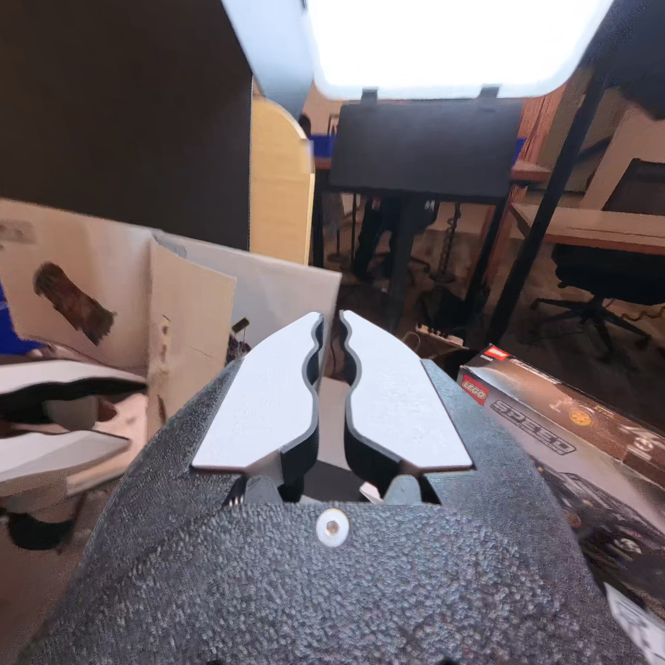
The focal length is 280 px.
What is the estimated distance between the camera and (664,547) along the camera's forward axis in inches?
8.55

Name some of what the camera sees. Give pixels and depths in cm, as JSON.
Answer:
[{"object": "dark cardboard set box", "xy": [561, 428], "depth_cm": 24.6}]

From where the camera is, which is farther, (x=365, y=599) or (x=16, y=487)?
(x=16, y=487)

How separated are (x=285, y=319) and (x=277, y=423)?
0.361ft

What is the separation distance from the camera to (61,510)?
0.21 metres

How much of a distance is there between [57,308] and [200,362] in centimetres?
20.6

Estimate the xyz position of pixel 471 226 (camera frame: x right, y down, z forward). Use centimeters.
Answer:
(191.2, -145.5, 383.7)

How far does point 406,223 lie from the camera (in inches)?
13.53

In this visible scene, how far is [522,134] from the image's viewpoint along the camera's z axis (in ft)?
5.85

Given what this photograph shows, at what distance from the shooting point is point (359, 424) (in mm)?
73

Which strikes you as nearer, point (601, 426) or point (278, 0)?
point (278, 0)

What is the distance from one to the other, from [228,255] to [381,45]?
0.21 meters

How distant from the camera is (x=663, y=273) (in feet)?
4.06

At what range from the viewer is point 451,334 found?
5.563ft

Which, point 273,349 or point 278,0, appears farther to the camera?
point 278,0

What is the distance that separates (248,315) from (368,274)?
252.9 cm

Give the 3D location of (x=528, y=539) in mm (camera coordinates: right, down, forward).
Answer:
(36, 38, 52)

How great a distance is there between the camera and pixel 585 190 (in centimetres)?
390.2
